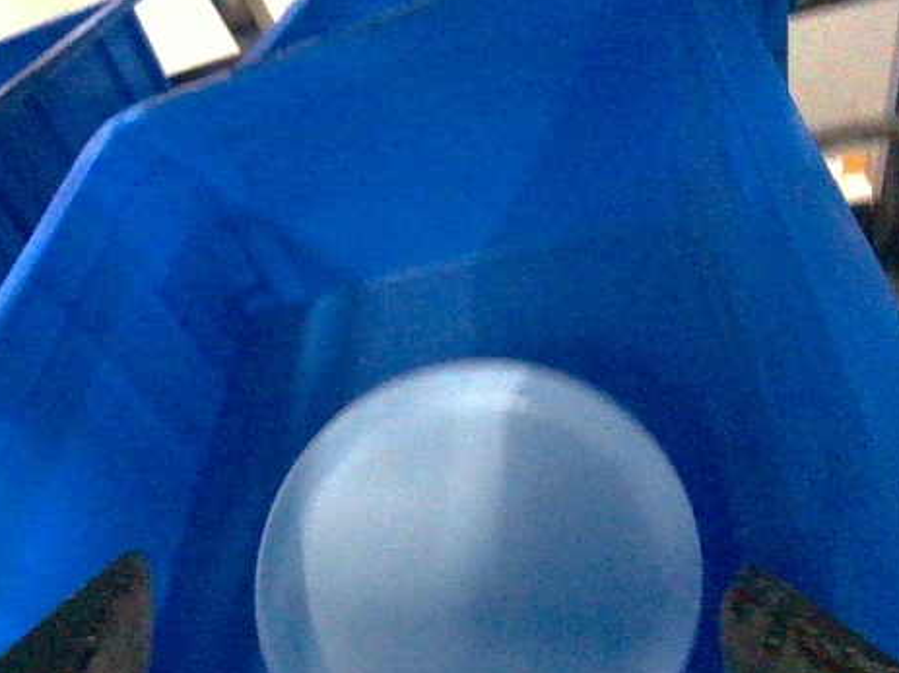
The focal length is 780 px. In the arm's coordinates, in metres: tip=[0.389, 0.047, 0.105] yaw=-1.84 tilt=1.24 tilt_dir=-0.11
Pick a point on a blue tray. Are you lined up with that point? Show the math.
Blue tray: pixel (507, 311)
Going straight down, the gripper lands: below the image
Offset right in the image ≈ -0.034 m
Offset up in the image ≈ 0.292 m
Image right, in the arm's axes = (cos(yaw), sin(yaw)) = (cos(-1.84), sin(-1.84)) = (-0.266, -0.964)
Image up, in the arm's axes = (-sin(yaw), cos(yaw)) = (0.964, -0.266)
Move = offset right * image right + offset up * image up = -0.034 * (-0.266, -0.964) + 0.292 * (0.964, -0.266) = (0.291, -0.045) m
Goal = tip + move = (0.389, 0.047) + (0.291, -0.045) = (0.680, 0.002) m
Distance to move = sqrt(0.291^2 + (-0.045)^2) = 0.294 m
Lined up (within 0.02 m)? 0.294 >= 0.02, so no
